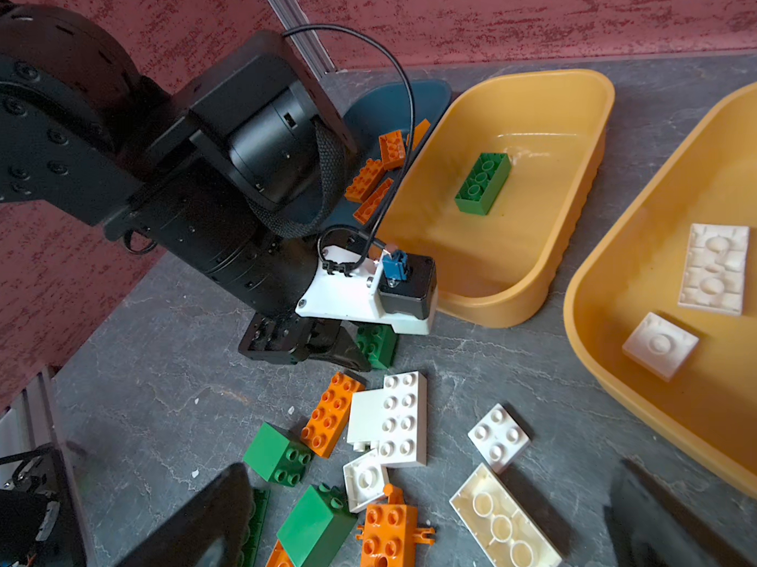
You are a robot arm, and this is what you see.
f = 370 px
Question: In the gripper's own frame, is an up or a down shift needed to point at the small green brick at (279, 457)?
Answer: down

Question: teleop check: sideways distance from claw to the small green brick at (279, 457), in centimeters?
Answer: left 11.8 centimeters

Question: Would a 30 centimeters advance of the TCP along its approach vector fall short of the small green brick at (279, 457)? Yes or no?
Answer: no

